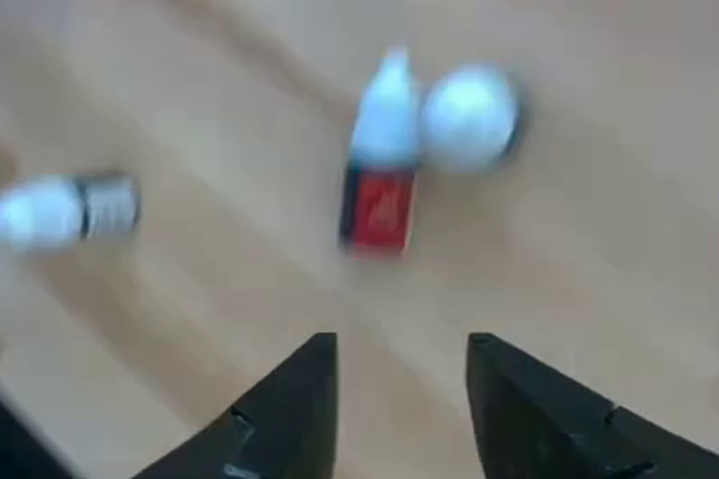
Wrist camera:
how far should the hand go to the side and up or down to be in front of the small bottle seen at (383, 143)
No need to be exact. Write numbers in words.
Left: zero centimetres and up: three centimetres
How far must I push the gripper forward so the fingertips line up with the small bottle seen at (383, 143)? No need to be exact. Write numbers in words.
Five centimetres
